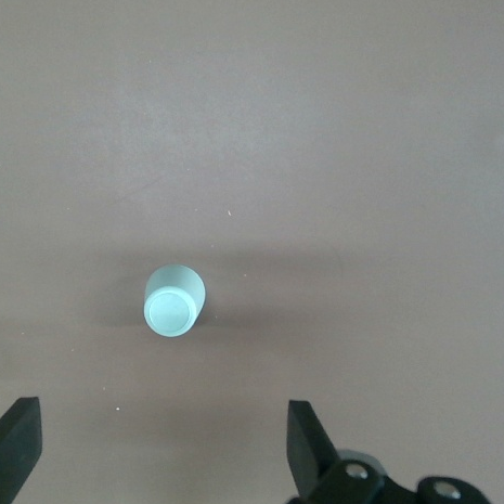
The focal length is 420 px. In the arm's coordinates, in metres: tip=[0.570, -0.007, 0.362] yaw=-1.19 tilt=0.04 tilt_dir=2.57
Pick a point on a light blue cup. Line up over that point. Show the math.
Light blue cup: at (176, 291)
Spot straight below the gripper: (193, 265)
Offset right in the picture: about -0.017 m
Offset up in the picture: about -0.015 m
Picture right, in the arm's axes = (cos(yaw), sin(yaw)) = (cos(-1.19), sin(-1.19)) = (0.372, -0.928)
Picture up, in the arm's axes = (-sin(yaw), cos(yaw)) = (0.928, 0.372)
Move = offset right * picture right + offset up * picture up = -0.017 * (0.372, -0.928) + (-0.015) * (0.928, 0.372) = (-0.020, 0.010) m
New position = tip + move = (0.570, -0.007) + (-0.020, 0.010) = (0.550, 0.003) m
Length of the move = sqrt((-0.020)^2 + 0.010^2) = 0.022 m
Lined up before the move (within 0.02 m)? 0.022 >= 0.02, so no
